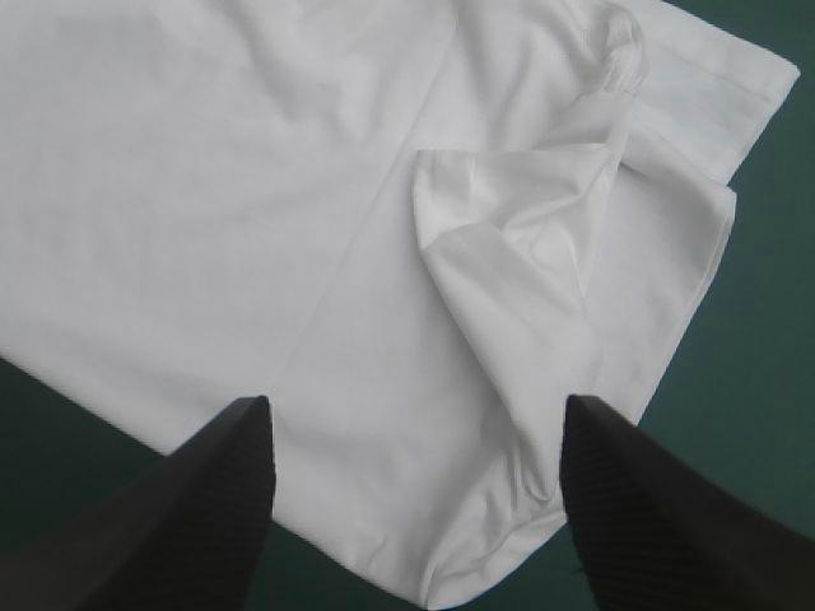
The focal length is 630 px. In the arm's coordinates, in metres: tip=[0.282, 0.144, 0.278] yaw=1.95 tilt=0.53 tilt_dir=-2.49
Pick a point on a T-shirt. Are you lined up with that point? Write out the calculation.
T-shirt: pixel (417, 222)
Going straight down, the gripper lands at: (466, 399)
Offset right in the image ~ -0.023 m
Offset up in the image ~ 0.087 m
Image right, in the arm's axes = (cos(yaw), sin(yaw)) = (cos(1.95), sin(1.95)) = (-0.370, 0.929)
Image up, in the arm's axes = (-sin(yaw), cos(yaw)) = (-0.929, -0.370)
Move = offset right * image right + offset up * image up = -0.023 * (-0.370, 0.929) + 0.087 * (-0.929, -0.370) = (-0.072, -0.054) m
Goal = tip + move = (0.282, 0.144) + (-0.072, -0.054) = (0.210, 0.090) m
Distance to move = sqrt((-0.072)**2 + (-0.054)**2) = 0.090 m
Lined up (within 0.02 m)? 0.090 >= 0.02, so no
